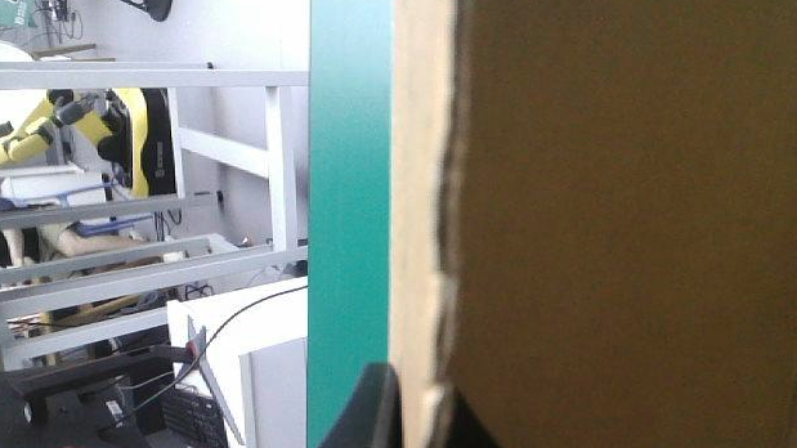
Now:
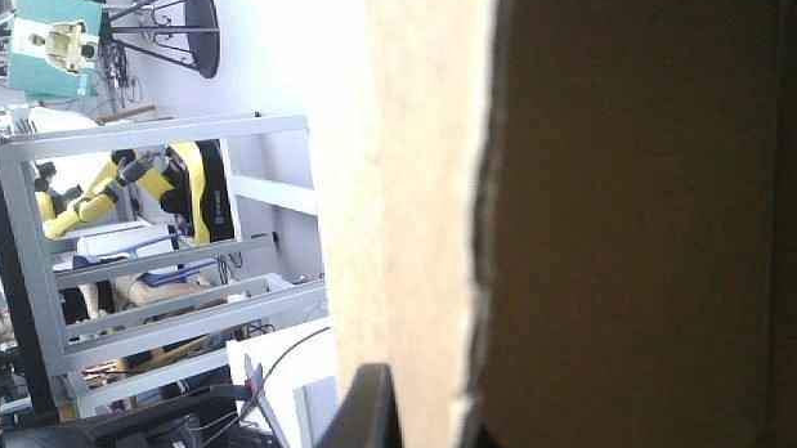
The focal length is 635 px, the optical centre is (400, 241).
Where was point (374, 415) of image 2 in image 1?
on the gripper
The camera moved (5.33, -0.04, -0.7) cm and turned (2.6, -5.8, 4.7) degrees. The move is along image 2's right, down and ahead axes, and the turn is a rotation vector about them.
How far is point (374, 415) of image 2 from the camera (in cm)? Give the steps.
Same point in image 1: it moves with the camera, so can't triangulate
Depth by eye ≈ 9.4 cm
